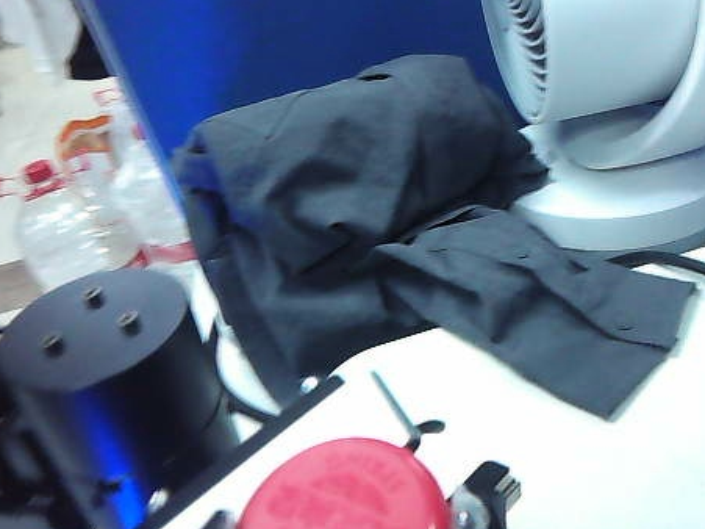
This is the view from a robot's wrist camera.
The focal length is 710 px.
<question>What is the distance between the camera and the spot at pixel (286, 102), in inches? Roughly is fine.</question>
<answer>19 inches</answer>
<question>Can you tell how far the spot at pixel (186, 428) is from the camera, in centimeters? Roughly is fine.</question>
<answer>23 centimeters</answer>
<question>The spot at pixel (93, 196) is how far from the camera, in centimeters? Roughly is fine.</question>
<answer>145 centimeters</answer>
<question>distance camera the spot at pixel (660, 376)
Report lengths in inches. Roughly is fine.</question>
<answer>15 inches</answer>
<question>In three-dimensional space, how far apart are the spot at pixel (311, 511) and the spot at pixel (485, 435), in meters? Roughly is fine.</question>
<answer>0.31 meters</answer>
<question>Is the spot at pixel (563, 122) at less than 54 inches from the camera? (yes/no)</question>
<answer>Yes</answer>
